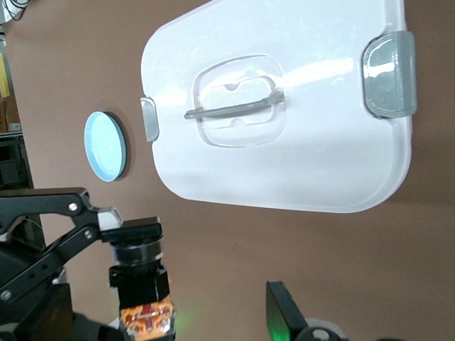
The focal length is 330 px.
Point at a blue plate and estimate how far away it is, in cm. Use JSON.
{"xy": [104, 137], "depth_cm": 84.6}
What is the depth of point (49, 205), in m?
0.216
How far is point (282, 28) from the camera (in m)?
0.316
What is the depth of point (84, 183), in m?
1.012
